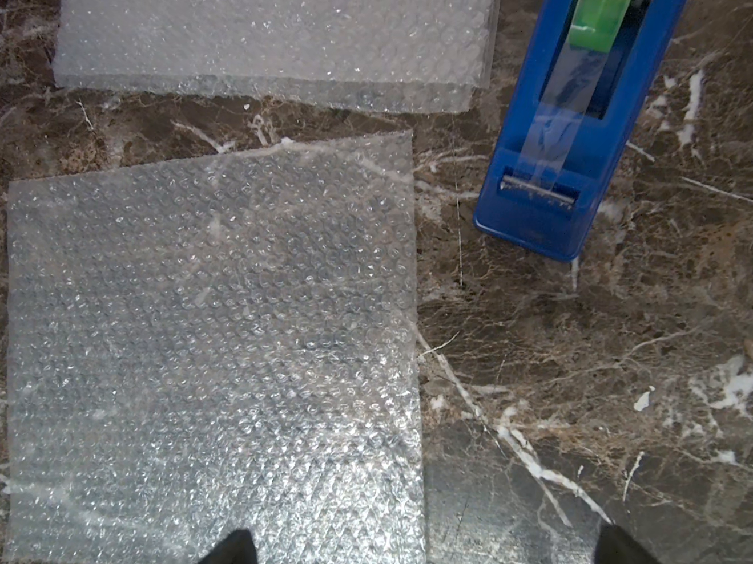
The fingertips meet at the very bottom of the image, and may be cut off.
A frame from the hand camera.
Input: Estimate the sideways and vertical offset of the blue tape dispenser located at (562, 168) from the gripper's line of sight. [cm] Tell me briefly.
Output: Just 5.6 centimetres right and 7.3 centimetres up.
Input: Given the gripper's current pointing direction, how far ahead of the fingertips is the blue tape dispenser? [cm] Tell me briefly.
Output: About 10.9 centimetres, forward only.
